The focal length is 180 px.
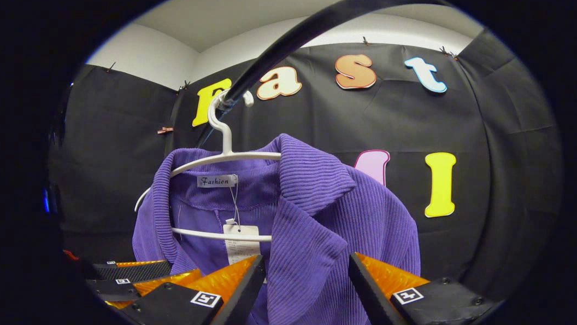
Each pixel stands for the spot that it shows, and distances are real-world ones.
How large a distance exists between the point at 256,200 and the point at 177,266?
138 mm

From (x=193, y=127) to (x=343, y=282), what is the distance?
3.490ft

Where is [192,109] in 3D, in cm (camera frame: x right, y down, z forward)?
(-60.8, -38.6, 93.4)

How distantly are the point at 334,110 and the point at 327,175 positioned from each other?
1.978ft

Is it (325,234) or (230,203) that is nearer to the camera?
(325,234)

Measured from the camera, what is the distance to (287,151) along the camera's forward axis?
0.162 m

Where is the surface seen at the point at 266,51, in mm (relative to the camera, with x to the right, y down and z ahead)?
(-19, -98, 109)

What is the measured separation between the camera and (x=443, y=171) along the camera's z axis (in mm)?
470

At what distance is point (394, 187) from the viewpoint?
537 mm

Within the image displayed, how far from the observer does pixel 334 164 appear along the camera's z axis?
164 millimetres

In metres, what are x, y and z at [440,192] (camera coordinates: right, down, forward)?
(0.574, 0.117, 0.462)

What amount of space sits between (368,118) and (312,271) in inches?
26.09

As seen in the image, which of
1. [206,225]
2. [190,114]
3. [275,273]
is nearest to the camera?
[275,273]

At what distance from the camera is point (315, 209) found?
0.463 feet

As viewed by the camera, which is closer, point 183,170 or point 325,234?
point 325,234

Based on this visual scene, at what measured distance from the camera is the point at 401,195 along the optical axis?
0.523 meters

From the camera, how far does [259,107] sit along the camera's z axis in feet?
2.580

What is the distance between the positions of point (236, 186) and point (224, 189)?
0.054ft

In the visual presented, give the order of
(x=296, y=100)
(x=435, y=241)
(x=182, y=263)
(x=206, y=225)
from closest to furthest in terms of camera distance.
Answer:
(x=182, y=263) → (x=206, y=225) → (x=435, y=241) → (x=296, y=100)

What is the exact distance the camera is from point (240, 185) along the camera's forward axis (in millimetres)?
191

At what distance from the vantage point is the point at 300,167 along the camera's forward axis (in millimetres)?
153

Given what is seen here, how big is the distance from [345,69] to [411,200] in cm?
71.0
